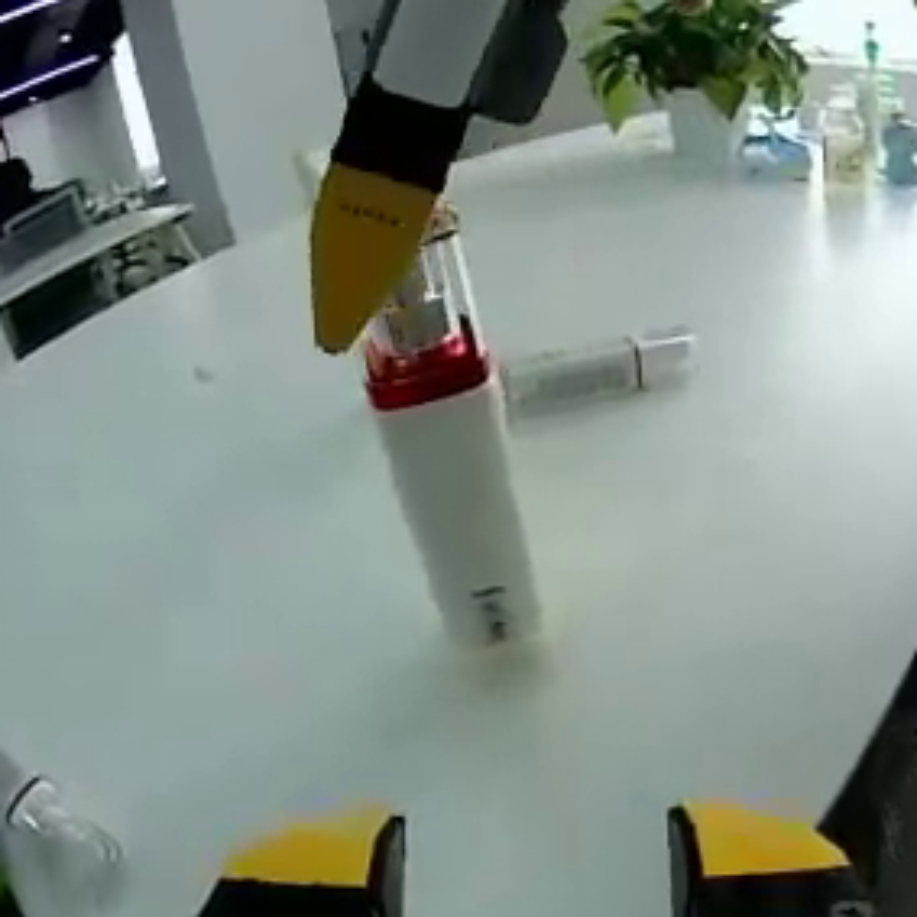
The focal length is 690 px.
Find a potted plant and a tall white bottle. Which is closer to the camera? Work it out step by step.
Potted plant: at (708, 63), depth: about 89.2 cm
Tall white bottle: at (435, 393), depth: about 19.5 cm
Depths: 19.5 < 89.2
Answer: tall white bottle
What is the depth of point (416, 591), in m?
0.304
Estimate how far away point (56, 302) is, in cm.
235.0
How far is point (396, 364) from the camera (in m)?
0.191
